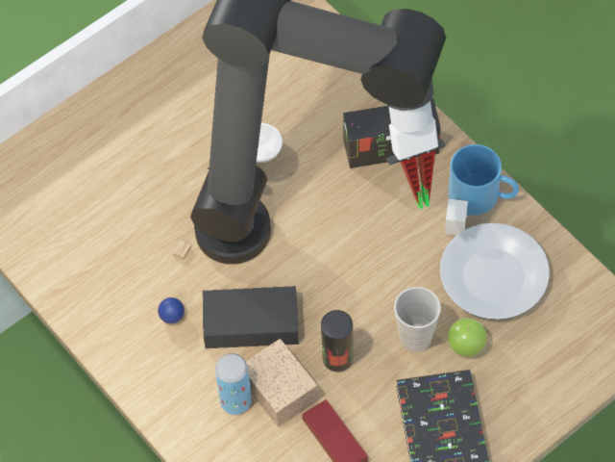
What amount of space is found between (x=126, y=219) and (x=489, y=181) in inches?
25.74

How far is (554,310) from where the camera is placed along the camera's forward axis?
3.302 m

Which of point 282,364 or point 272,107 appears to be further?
point 272,107

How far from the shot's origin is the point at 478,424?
3.172 metres

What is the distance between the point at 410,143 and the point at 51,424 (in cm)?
123.9

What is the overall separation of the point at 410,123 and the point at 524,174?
1.241 m

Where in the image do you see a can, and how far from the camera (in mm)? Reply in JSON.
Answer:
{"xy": [337, 341], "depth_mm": 3149}

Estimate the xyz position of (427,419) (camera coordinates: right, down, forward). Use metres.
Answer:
(0.199, 0.312, 3.180)

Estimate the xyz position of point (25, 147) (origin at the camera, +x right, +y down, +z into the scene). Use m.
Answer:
(-0.515, -0.152, 3.496)

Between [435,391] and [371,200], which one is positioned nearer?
[435,391]

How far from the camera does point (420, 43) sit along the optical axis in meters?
2.872

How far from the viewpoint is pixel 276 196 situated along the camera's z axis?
3430 millimetres

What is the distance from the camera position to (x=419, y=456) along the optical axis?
314.7 centimetres

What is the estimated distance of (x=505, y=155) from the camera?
13.715ft

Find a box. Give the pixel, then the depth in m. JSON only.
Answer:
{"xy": [250, 317], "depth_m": 3.255}

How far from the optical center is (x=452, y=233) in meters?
3.378

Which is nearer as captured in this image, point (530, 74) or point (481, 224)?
point (481, 224)

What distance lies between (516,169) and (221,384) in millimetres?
1254

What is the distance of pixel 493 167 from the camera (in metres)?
3.390
